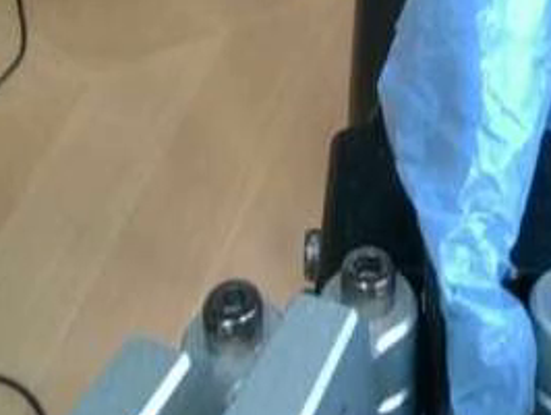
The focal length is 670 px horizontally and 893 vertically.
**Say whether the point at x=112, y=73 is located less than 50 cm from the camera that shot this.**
no

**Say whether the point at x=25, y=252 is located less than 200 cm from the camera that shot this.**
yes

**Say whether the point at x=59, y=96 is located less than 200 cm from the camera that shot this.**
yes

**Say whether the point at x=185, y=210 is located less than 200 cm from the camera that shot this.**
yes

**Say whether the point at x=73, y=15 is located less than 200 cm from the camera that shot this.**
yes

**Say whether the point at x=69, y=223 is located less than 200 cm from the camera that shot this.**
yes

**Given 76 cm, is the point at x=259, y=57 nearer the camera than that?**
no

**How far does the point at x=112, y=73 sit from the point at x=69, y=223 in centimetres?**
About 17.7 cm, straight-line.

